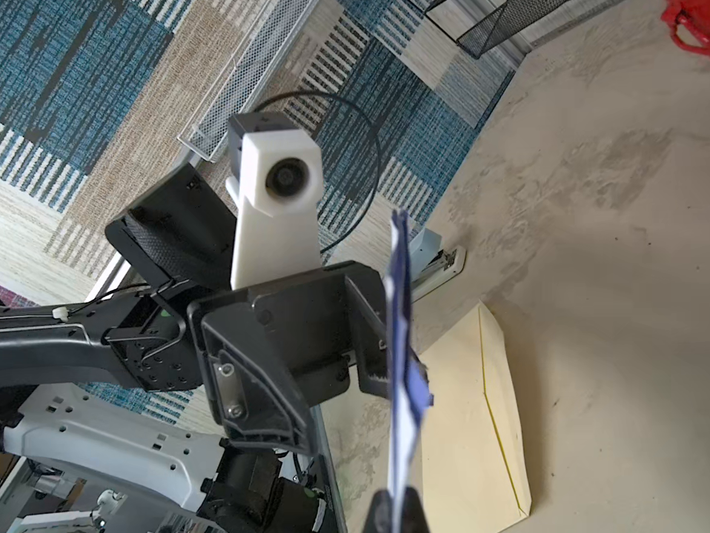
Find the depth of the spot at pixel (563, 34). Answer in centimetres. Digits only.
64.0
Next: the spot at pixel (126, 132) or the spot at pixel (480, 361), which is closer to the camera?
spot at pixel (480, 361)
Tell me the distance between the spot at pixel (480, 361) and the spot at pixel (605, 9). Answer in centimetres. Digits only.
51.3
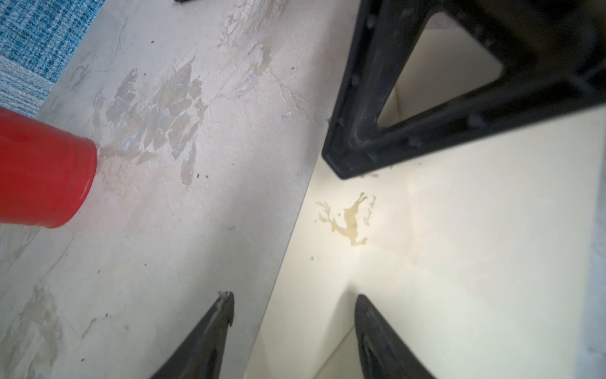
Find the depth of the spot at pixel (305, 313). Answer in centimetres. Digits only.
10.4
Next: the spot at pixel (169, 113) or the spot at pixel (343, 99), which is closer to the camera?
spot at pixel (343, 99)
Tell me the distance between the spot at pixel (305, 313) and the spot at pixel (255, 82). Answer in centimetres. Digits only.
14.4
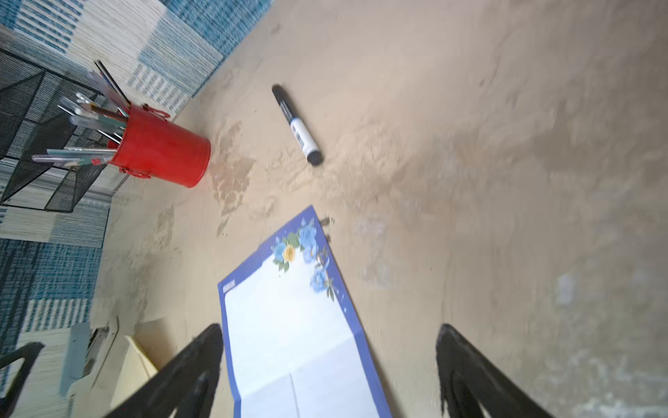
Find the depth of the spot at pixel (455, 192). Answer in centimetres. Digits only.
18.1
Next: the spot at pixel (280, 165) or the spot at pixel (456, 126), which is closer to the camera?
spot at pixel (456, 126)
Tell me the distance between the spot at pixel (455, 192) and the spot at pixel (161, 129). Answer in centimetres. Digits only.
41.6
